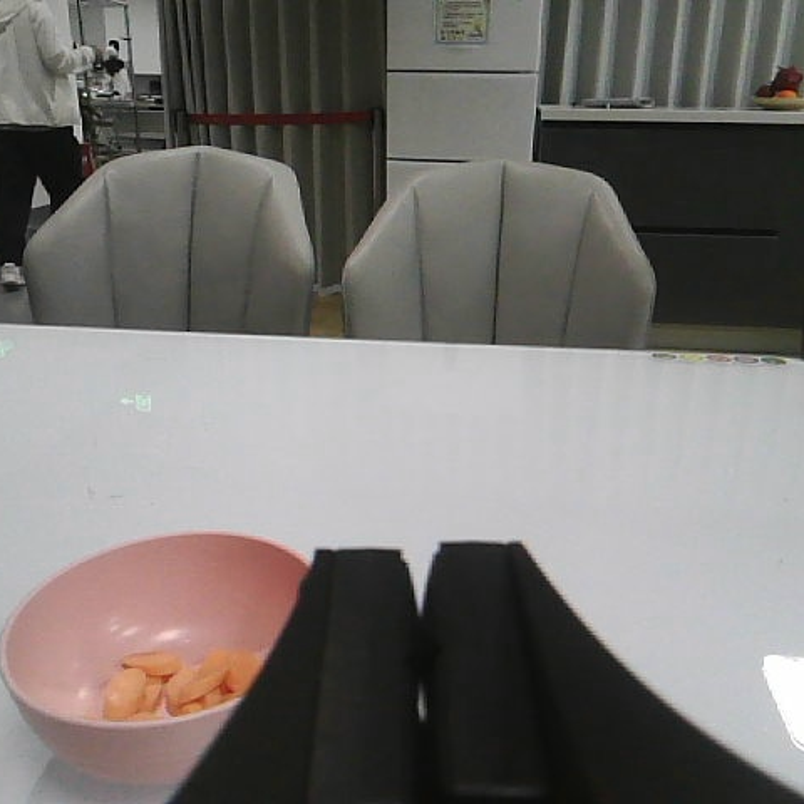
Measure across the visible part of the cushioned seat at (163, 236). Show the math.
Real span ≈ 44.4 cm
Edges: (36, 231), (311, 243)
Span in the image = √((311 − 36)² + (243 − 231)²) = 275 px
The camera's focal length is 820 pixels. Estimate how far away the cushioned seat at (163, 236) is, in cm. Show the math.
Depth = focal length × real span ÷ span in the image = 820 × 44.4 ÷ 275 = 132.4 cm
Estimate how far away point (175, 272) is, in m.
1.43
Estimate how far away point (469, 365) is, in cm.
85.4
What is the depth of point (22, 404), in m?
0.74
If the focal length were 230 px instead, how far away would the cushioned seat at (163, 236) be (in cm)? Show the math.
Depth = focal length × real span ÷ span in the image = 230 × 44.4 ÷ 275 = 37.1 cm
